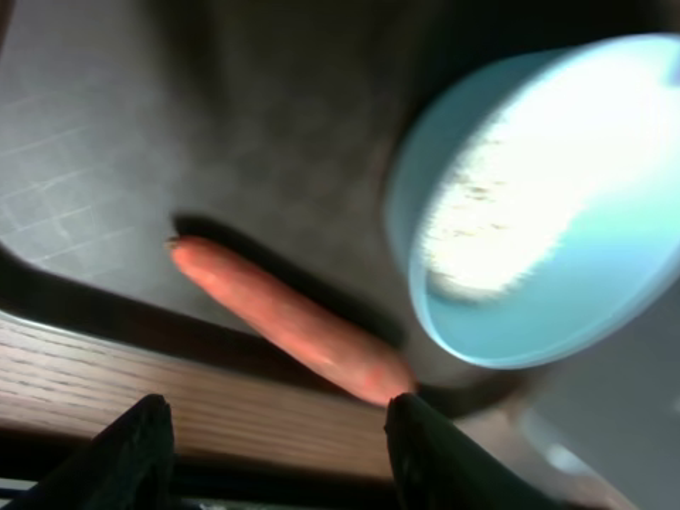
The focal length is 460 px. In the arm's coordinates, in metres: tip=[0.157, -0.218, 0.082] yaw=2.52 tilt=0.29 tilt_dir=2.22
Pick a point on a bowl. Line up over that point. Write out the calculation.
Bowl: pixel (629, 89)
Spot straight below the gripper: (206, 225)
Offset right in the picture: about 0.134 m
Offset up in the picture: about 0.050 m
Picture right, in the arm's axes = (cos(yaw), sin(yaw)) = (cos(2.52), sin(2.52)) = (-0.813, 0.582)
Picture up, in the arm's axes = (-sin(yaw), cos(yaw)) = (-0.582, -0.813)
Move = offset right * picture right + offset up * picture up = 0.134 * (-0.813, 0.582) + 0.050 * (-0.582, -0.813) = (-0.138, 0.037) m
New position = tip + move = (0.157, -0.218) + (-0.138, 0.037) = (0.019, -0.181) m
Length of the move = sqrt((-0.138)^2 + 0.037^2) = 0.143 m
Lined up before moving (within 0.02 m)? 0.143 >= 0.02, so no
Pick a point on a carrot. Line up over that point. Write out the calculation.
Carrot: pixel (339, 352)
Spot straight below the gripper: (206, 225)
Offset right in the picture: about 0.046 m
Offset up in the picture: about -0.051 m
Picture right, in the arm's axes = (cos(yaw), sin(yaw)) = (cos(2.52), sin(2.52)) = (-0.813, 0.582)
Picture up, in the arm's axes = (-sin(yaw), cos(yaw)) = (-0.582, -0.813)
Move = offset right * picture right + offset up * picture up = 0.046 * (-0.813, 0.582) + (-0.051) * (-0.582, -0.813) = (-0.008, 0.068) m
New position = tip + move = (0.157, -0.218) + (-0.008, 0.068) = (0.149, -0.150) m
Length of the move = sqrt((-0.008)^2 + 0.068^2) = 0.068 m
Lined up before moving (within 0.02 m)? 0.068 >= 0.02, so no
